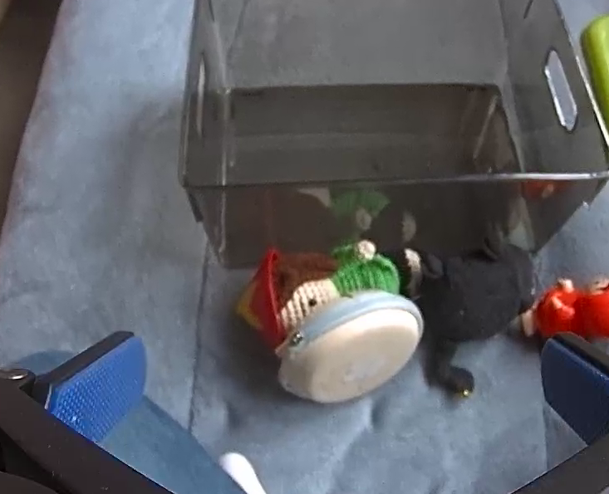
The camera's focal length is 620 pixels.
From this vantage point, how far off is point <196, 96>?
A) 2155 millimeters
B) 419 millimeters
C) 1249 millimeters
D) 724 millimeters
B)
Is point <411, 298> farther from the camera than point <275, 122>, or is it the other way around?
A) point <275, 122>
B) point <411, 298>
A)
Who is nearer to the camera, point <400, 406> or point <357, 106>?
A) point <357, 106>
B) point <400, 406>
B)
